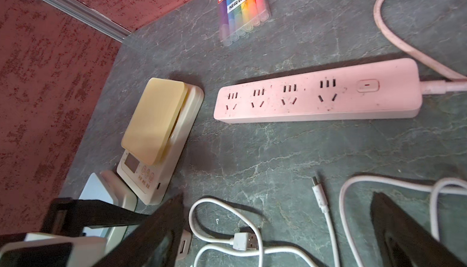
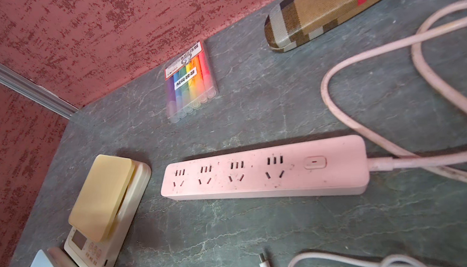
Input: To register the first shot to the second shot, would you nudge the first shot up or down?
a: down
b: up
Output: a
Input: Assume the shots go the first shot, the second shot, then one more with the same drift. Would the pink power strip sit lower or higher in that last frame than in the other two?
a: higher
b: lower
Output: b
